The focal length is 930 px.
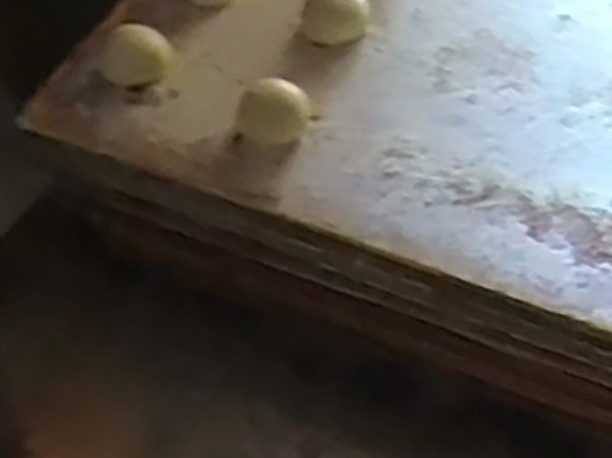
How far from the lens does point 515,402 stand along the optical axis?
0.56 meters

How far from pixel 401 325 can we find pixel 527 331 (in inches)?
3.24

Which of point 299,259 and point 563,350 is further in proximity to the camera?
point 299,259

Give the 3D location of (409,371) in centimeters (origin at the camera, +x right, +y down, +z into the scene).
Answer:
(6.6, 9.0, 58.2)

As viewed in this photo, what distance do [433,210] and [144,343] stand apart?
0.700ft

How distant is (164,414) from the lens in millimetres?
588

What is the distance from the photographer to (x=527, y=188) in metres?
0.55

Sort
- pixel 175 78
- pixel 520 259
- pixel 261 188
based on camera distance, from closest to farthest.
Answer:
pixel 520 259, pixel 261 188, pixel 175 78

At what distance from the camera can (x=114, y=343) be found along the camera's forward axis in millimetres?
620

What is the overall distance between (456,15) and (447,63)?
0.168 ft

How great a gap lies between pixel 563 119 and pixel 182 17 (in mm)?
269

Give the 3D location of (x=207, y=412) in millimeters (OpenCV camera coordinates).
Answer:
(-61, 115, 582)

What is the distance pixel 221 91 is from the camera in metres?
0.62

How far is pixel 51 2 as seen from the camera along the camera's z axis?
50.88 inches

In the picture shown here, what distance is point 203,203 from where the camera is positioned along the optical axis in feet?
1.92

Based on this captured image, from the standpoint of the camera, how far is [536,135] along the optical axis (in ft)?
1.89

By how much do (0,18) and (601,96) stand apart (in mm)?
993

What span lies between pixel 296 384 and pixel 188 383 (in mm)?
69

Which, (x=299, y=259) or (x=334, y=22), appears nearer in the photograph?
(x=299, y=259)

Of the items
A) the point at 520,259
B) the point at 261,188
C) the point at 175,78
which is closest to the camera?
the point at 520,259

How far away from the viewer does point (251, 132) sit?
1.925ft

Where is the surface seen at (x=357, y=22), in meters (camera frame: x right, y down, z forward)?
(0.036, -0.139, 0.644)
